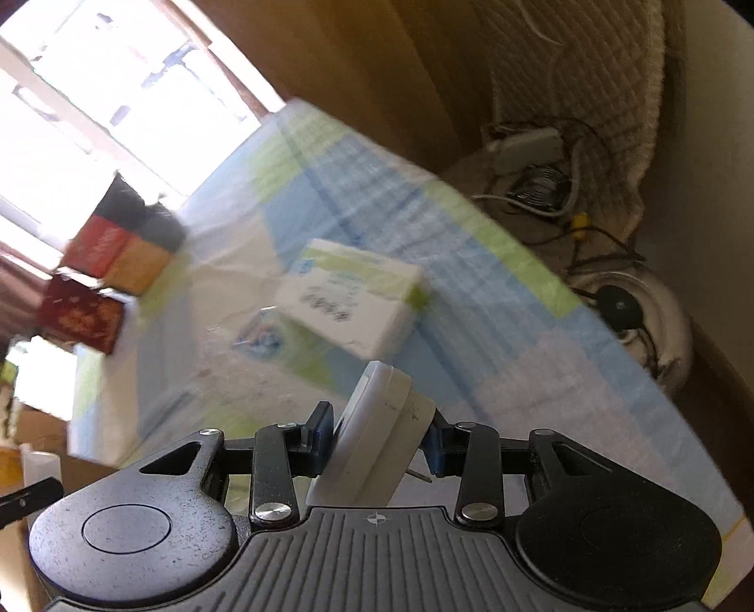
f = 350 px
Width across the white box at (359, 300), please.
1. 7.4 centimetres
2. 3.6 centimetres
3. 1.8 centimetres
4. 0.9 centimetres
1. 7.4 centimetres
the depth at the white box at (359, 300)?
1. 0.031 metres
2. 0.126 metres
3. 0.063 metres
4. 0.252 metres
4. 0.252 metres
